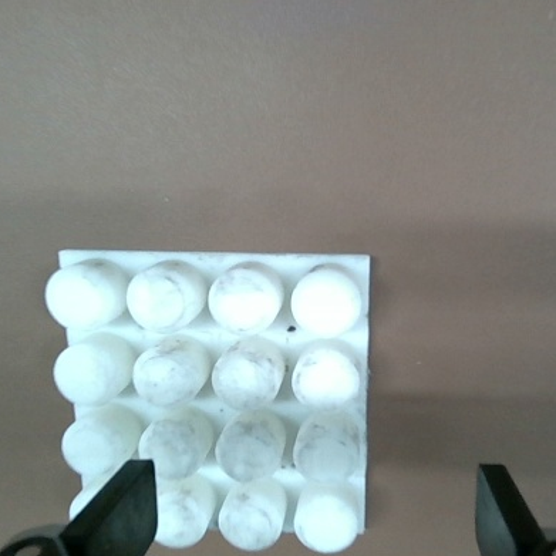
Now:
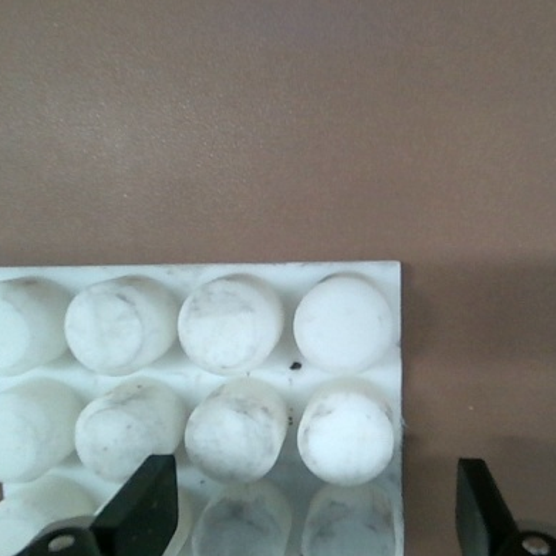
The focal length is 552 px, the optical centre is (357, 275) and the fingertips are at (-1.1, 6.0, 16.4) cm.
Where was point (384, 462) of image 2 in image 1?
[353, 399]
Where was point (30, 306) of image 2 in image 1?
[102, 283]
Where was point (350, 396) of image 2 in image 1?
[329, 352]
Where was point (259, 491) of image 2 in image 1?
[263, 416]
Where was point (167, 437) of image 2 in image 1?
[199, 377]
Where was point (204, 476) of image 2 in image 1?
[225, 405]
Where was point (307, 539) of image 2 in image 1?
[297, 450]
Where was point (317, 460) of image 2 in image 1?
[305, 396]
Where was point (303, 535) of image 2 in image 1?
[294, 447]
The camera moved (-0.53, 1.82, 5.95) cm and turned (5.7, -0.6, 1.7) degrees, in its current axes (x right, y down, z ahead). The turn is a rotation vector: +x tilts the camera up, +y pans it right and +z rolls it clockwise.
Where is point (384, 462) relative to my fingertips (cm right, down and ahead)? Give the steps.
Match in image 1: (353, 399)
Lens distortion: small
Without the rotation = (353, 399) rotated by (-5.7, 0.6, -1.7) degrees = (363, 458)
Parallax in x = 363 − 384 = -21 px
Pixels from centre = 363 − 357 = 6 px
Depth = (focal length × move right − pixels from centre × move ahead) ÷ parallax = (552 × (-0.53) − 6 × 5.95) ÷ (-21) = (-292.56 − 35.7) ÷ (-21) = -328.26 ÷ (-21) = 15.6 cm
Right of the camera = (x − centre x) × depth ÷ focal length = (384 − 357) × 15.6 ÷ 552 = 0.8 cm
Down from the camera = (y − centre y) × depth ÷ focal length = (462 − 275) × 15.6 ÷ 552 = 5.3 cm
From the fingertips = (right, down, depth) − fingertips = (0.8, 5.3, 15.6) − (-1.1, 6.0, 16.4) = (1.9, -0.7, -0.8) cm
Would closing now pinch that exact spot? yes
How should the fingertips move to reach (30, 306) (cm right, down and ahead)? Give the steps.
Match in image 1: (102, 283)
Lens distortion: small
Without the rotation = (102, 283) rotated by (-5.7, 0.6, -1.7) degrees = (108, 346)
Parallax in x = 108 − 30 = 78 px
Pixels from centre = 108 − 357 = -249 px
Depth = (focal length × move right − pixels from centre × move ahead) ÷ parallax = (552 × (-0.53) − (-249) × 5.95) ÷ 78 = (-292.56 − (-1481.55)) ÷ 78 = 1188.99 ÷ 78 = 15.2 cm
Right of the camera = (x − centre x) × depth ÷ focal length = (30 − 357) × 15.2 ÷ 552 = -9.0 cm
Down from the camera = (y − centre y) × depth ÷ focal length = (306 − 275) × 15.2 ÷ 552 = 0.9 cm
From the fingertips = (right, down, depth) − fingertips = (-9.0, 0.9, 15.2) − (-1.1, 6.0, 16.4) = (-7.9, -5.1, -1.2) cm
Would closing now pinch that exact spot? no
